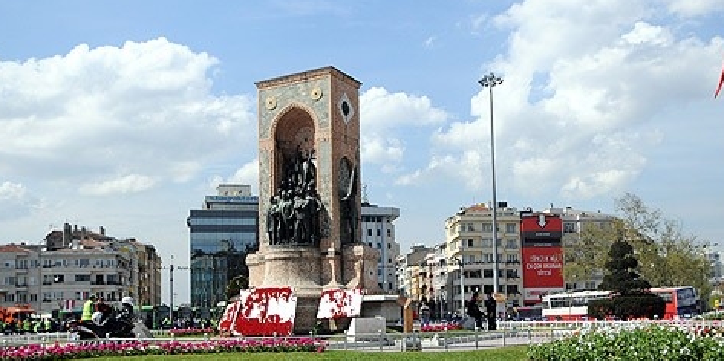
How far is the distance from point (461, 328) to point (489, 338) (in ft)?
30.1

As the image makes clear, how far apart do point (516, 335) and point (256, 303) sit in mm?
11112

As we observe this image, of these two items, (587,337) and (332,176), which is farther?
(332,176)

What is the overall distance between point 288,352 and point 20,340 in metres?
14.9

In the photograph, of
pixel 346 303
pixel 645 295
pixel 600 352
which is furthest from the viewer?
pixel 645 295

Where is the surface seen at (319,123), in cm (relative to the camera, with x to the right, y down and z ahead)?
(-193, -258, 4405)

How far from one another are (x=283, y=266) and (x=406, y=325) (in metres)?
8.61

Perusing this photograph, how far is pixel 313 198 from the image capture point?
43770mm

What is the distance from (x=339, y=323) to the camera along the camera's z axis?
40616 millimetres

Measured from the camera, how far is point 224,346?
2942 centimetres

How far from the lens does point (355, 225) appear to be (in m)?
44.9

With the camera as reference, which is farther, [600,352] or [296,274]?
[296,274]

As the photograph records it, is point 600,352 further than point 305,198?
No

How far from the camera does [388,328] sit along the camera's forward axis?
39918 millimetres

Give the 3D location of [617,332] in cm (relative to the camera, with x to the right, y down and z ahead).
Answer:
(436, 260, 1668)

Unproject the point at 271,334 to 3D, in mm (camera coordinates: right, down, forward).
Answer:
(-3607, 6142, 39163)

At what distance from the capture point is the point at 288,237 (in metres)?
43.5

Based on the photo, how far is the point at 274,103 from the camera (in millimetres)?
45715

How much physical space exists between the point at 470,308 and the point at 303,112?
11.9 meters

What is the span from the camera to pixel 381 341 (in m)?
30.4

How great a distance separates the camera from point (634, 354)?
15.6m

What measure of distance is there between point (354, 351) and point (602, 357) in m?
13.9

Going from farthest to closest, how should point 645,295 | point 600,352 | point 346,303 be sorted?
1. point 645,295
2. point 346,303
3. point 600,352
